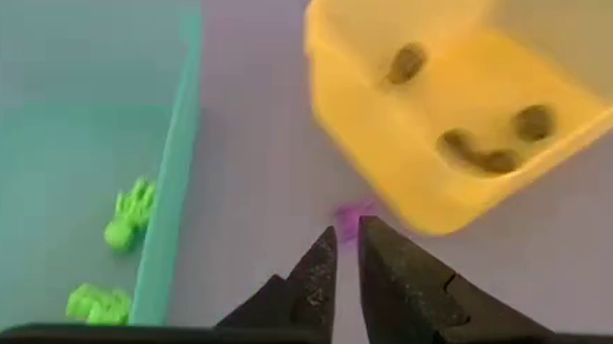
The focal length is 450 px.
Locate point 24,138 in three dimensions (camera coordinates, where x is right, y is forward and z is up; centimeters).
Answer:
(-15.0, 23.1, 1.8)

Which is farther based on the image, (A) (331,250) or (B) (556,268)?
(B) (556,268)

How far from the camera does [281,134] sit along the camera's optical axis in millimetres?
252

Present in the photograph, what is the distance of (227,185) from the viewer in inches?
9.08

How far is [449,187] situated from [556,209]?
0.315 ft

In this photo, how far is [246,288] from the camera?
7.96 inches

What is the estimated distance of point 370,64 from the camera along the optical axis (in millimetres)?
277

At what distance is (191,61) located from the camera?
0.670 ft

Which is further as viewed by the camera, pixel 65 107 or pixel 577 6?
pixel 577 6

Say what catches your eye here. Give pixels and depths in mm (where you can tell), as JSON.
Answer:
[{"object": "lime-yellow bin", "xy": [497, 72], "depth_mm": 296}, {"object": "green bin", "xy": [13, 155], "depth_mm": 226}, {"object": "tiny trinket", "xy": [352, 218]}]

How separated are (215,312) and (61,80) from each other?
14.7cm

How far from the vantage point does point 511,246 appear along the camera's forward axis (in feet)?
0.744

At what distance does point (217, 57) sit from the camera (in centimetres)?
28.2

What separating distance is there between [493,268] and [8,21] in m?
0.262

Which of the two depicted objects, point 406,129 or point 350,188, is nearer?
point 406,129

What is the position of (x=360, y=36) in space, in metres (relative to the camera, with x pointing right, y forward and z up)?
(0.030, 0.253, 0.077)

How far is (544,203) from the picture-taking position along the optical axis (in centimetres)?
24.3

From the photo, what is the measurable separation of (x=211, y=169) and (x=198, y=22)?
0.244 feet
